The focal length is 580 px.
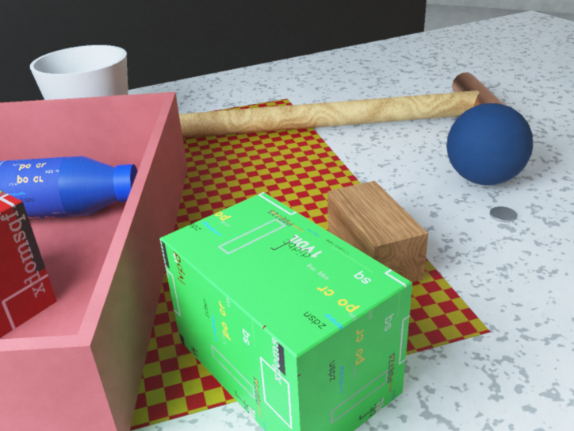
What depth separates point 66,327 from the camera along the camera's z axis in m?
0.36

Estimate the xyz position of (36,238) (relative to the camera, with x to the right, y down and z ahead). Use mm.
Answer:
(-194, 18, 446)

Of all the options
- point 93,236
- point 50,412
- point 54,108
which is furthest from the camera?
point 54,108

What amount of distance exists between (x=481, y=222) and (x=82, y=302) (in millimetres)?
294

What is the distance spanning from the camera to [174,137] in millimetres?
476

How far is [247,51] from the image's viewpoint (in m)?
1.08

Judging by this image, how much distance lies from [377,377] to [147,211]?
0.18m

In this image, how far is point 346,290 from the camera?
265mm

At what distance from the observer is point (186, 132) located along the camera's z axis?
0.58m

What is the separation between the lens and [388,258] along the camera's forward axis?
0.37 m

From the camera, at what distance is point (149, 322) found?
1.159ft

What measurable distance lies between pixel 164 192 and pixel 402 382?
21.8cm

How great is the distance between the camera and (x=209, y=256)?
0.956ft

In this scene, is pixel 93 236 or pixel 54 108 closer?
pixel 93 236

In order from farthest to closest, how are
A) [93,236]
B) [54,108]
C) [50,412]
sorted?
[54,108], [93,236], [50,412]

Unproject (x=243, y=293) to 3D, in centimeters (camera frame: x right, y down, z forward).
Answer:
(-2.0, 3.6, 26.7)

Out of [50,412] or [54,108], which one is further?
[54,108]

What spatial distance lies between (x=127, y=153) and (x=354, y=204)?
231 mm

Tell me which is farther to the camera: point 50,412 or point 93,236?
point 93,236

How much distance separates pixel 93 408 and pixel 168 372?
0.219 feet

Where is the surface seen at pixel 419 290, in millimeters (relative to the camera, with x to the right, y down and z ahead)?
(86, 49, 379)

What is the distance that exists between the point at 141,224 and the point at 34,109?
0.710 feet

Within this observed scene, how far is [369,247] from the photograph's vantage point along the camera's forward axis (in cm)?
36.4
